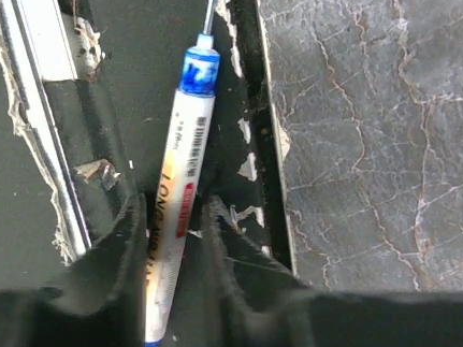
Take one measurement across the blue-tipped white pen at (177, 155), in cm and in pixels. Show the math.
Real size ≈ 1.1 cm
Endpoints: (164, 153), (202, 160)
Size in pixels = √((202 − 164)² + (160 − 153)²) = 39 px
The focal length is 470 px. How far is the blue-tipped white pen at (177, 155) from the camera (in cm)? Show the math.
Distance from the camera = focal length × real size / size in pixels = 470 × 1.1 / 39 = 13.3 cm
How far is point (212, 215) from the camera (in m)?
0.120
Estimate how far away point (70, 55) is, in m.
0.136
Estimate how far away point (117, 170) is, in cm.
14.7
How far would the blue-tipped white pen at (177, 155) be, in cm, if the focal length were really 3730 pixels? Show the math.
Distance from the camera = focal length × real size / size in pixels = 3730 × 1.1 / 39 = 105.2 cm
